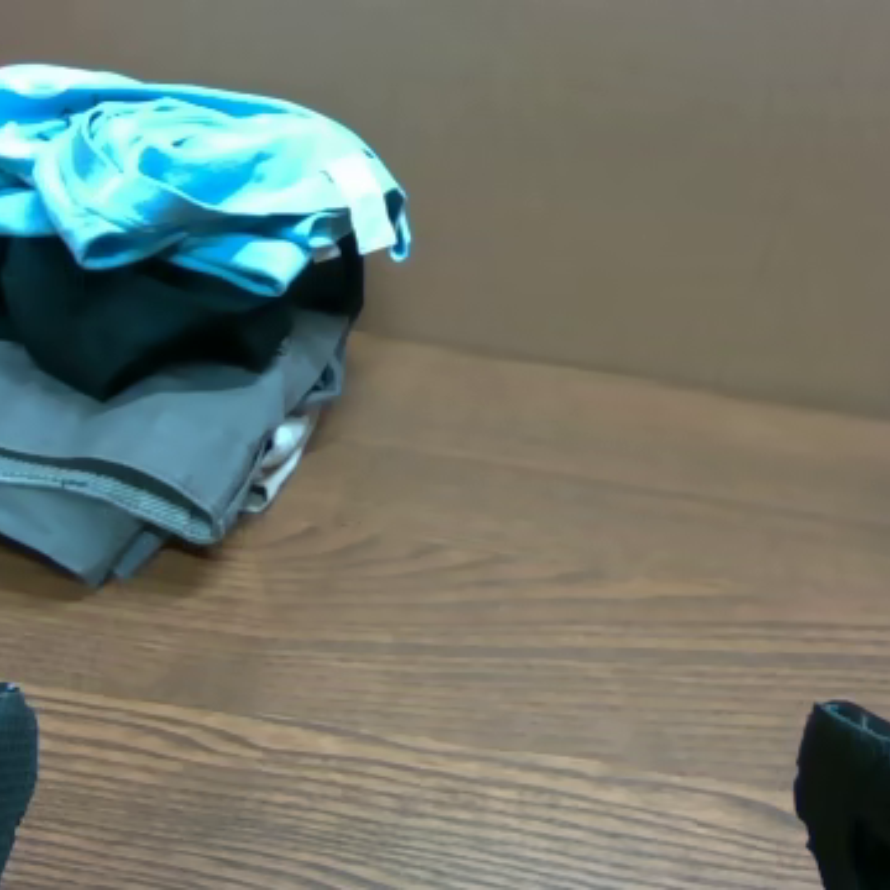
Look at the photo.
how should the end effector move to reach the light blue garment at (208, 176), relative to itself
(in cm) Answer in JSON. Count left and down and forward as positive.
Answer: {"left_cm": 9.0, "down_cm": -2.6, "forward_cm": 28.2}
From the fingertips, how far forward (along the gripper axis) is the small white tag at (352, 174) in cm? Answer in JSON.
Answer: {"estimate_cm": 32.9}
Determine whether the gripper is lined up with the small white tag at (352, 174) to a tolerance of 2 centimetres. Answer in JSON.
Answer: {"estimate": false}
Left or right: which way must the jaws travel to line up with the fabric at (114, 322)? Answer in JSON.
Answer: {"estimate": "left"}
